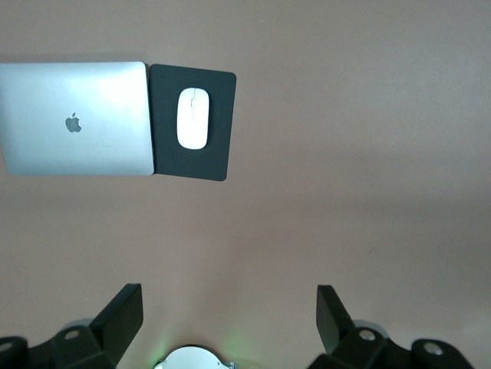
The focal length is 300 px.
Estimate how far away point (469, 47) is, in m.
0.53
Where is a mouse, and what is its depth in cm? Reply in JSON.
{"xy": [193, 105], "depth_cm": 55.6}
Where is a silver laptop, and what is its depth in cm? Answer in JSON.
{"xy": [75, 118], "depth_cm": 57.1}
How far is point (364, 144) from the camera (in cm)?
57.9
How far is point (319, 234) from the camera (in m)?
0.63
